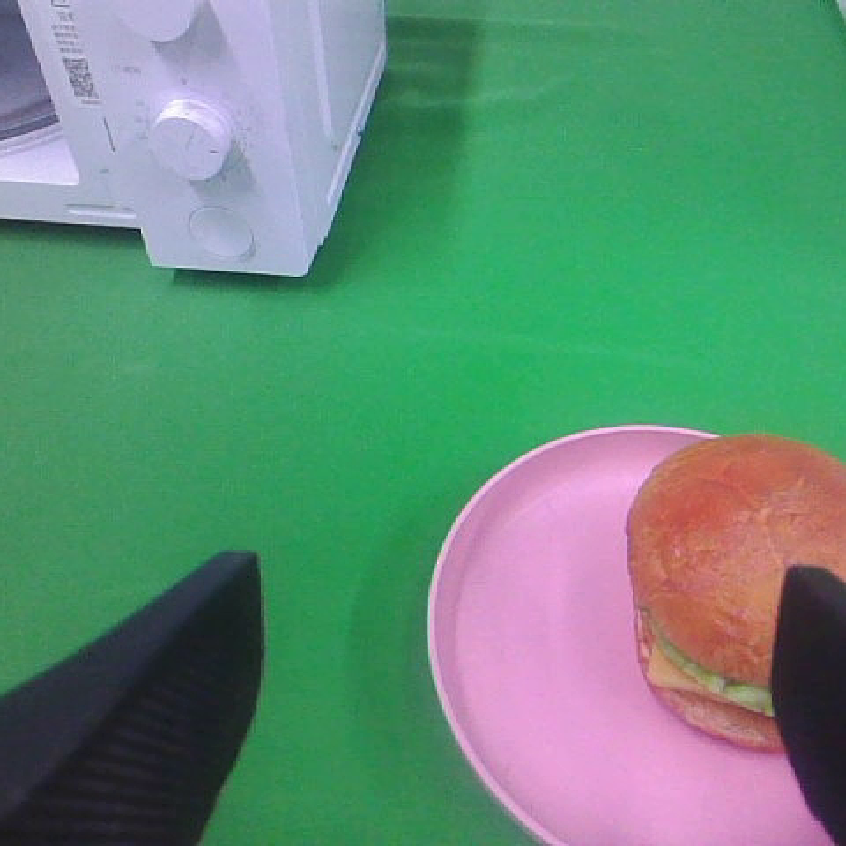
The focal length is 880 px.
<question>How far forward along the tool axis does the round pink plate seen at x=531, y=653 sit relative to the gripper's fingertips (cm)? Roughly is fine. Format: JSON</question>
<answer>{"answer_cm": 21}</answer>
<question>Check whether the burger seen at x=758, y=566 sits less than 10 cm away from the jaw tips. Format: JSON</question>
<answer>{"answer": false}</answer>
<question>Is the round pink plate seen at x=531, y=653 higher or lower than the gripper's aim point in the wrist camera, and by what distance (cm)? Roughly is fine. Format: JSON Use signs: + is down.</question>
<answer>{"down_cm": 17}</answer>
